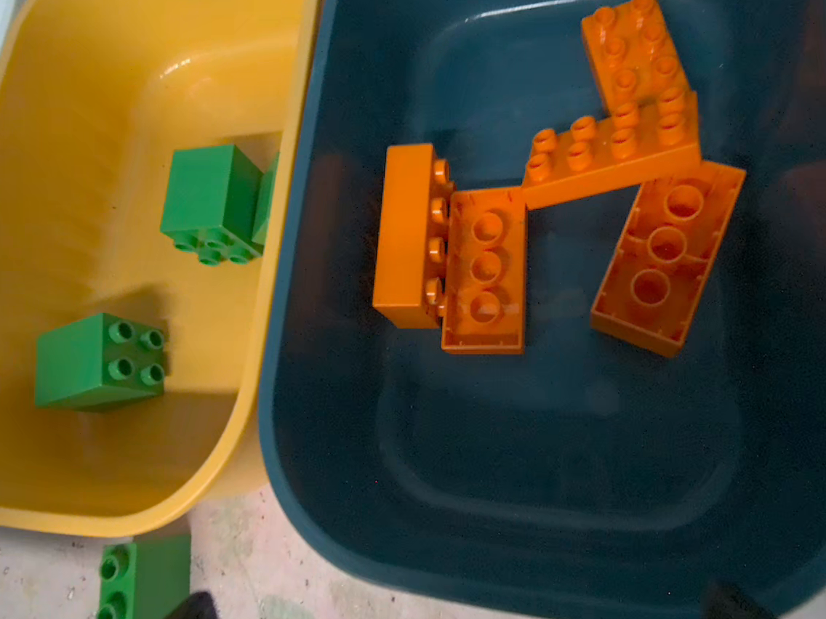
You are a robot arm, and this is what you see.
From the camera's viewpoint, on which side of the orange brick at column 683, row 207 is the green brick at column 101, row 361 not located: left or right?
Right.

In a per-half count of items, which half's total, right or left, does the yellow tub at column 160, row 41 not add to?
Right.

Turn this picture upside down. Is the green brick at column 101, row 361 then on the left or right of the orange brick at column 683, row 207?
Right.

